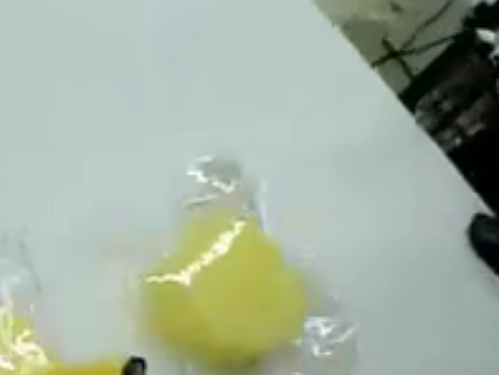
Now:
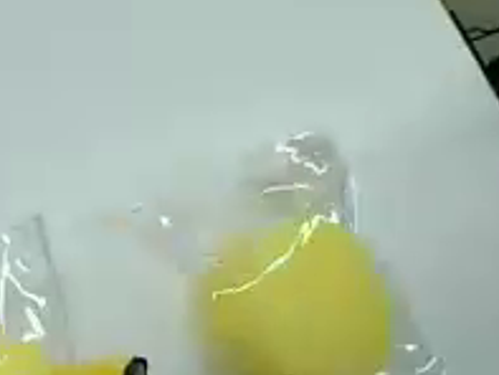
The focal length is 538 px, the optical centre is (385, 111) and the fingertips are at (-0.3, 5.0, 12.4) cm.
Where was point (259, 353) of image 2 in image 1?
[197, 329]
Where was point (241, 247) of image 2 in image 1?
[175, 248]
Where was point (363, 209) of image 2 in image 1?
[269, 214]
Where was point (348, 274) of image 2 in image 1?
[265, 265]
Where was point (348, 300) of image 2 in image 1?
[267, 284]
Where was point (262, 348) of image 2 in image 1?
[199, 325]
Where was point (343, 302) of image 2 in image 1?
[263, 287]
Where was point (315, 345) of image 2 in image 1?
[243, 321]
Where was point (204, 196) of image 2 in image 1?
[140, 212]
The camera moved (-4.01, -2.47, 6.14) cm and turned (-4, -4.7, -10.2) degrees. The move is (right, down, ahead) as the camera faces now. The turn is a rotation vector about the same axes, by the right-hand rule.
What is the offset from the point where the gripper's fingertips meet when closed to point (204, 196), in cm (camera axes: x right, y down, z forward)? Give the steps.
In image 1: (140, 212)
Lens distortion: large, but it has little effect on this depth
Corrected for the turn = (140, 212) rotated by (4, 4.7, 10.2) degrees = (183, 132)
Parallax in y = 132 − 196 = -64 px
Pixels from centre = 132 − 111 = 21 px
Depth = (focal length × move down − pixels from centre × move ahead) ÷ parallax = (538 × (-2.47) − 21 × 6.14) ÷ (-64) = (-1328.86 − 128.94) ÷ (-64) = -1457.8 ÷ (-64) = 22.8 cm
Right of the camera ≈ -8.1 cm
Down from the camera ≈ 3.8 cm
Offset = (right, down, depth) − fingertips = (-8.1, 3.8, 22.8) − (-0.3, 5.0, 12.4) = (-7.8, -1.2, 10.4) cm
Between the fingers? no
